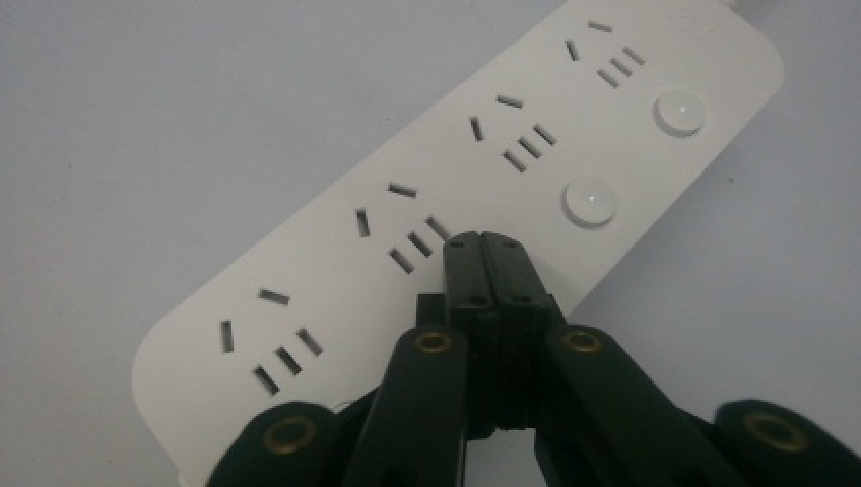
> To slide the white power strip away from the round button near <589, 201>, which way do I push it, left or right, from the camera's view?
left
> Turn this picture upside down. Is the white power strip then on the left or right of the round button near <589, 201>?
right
